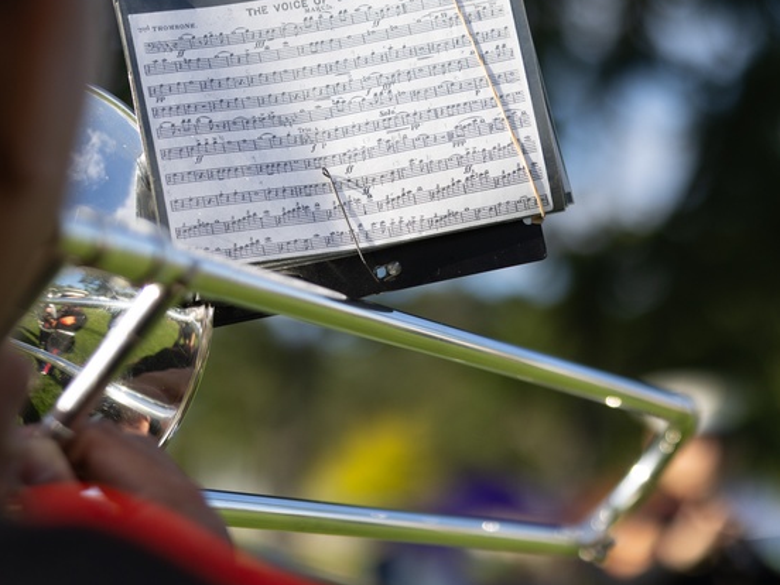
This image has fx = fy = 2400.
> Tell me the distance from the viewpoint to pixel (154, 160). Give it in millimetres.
1072
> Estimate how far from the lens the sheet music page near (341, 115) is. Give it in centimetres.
108.5
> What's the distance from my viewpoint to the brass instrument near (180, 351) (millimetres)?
1072
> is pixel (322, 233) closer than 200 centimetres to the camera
Yes.
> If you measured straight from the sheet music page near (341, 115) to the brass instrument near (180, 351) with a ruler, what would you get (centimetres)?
12.9
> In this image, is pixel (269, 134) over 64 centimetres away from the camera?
Yes.
